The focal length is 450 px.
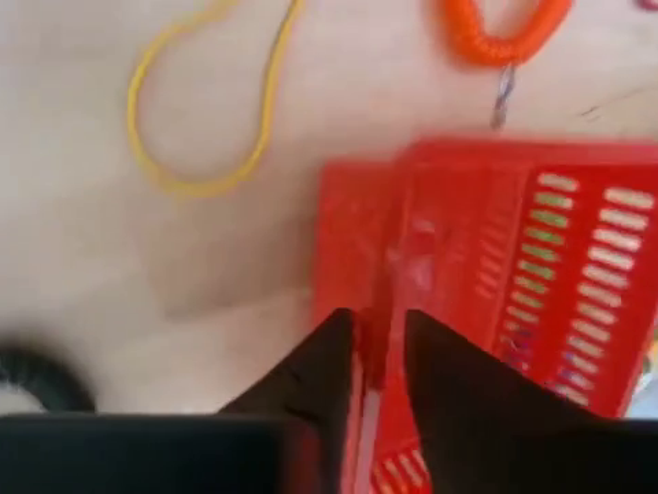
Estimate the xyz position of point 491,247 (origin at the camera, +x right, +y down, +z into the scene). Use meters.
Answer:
(0.061, 0.000, 0.163)

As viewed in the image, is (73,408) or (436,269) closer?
(73,408)

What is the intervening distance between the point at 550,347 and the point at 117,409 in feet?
0.496

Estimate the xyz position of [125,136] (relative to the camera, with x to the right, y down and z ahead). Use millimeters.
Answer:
(-51, -28, 112)

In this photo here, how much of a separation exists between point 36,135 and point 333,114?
3.04 inches

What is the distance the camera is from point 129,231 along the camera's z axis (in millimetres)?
119

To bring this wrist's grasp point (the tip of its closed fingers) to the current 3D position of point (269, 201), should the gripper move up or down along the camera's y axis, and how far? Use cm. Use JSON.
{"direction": "up", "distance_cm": 3.3}

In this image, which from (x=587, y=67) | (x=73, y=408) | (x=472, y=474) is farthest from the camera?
(x=587, y=67)

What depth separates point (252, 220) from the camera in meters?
0.134

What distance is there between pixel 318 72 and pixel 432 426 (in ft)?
0.325

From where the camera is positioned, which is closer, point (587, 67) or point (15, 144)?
point (15, 144)

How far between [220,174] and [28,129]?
0.147 ft

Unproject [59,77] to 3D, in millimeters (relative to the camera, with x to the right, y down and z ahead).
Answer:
(-61, -38, 102)

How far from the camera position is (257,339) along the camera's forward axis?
0.148 meters

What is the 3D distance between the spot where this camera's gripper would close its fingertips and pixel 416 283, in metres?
0.051

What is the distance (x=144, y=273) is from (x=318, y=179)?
5.8 cm

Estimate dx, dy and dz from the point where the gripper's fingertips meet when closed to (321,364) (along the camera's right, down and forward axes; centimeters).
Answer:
(-1.5, 0.0, -3.4)

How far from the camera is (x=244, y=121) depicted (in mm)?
124

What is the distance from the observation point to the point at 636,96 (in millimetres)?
201

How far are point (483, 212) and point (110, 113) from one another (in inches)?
4.74

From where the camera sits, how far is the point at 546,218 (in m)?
0.158

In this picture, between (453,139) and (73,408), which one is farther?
(453,139)

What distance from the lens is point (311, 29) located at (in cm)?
12.4

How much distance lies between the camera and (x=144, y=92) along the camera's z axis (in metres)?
0.111

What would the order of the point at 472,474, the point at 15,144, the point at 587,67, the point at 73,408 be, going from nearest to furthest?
the point at 472,474 → the point at 15,144 → the point at 73,408 → the point at 587,67

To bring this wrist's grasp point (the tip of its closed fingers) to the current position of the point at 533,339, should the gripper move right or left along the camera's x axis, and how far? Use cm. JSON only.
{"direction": "right", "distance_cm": 6.6}

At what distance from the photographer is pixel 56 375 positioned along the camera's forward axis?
4.71 inches
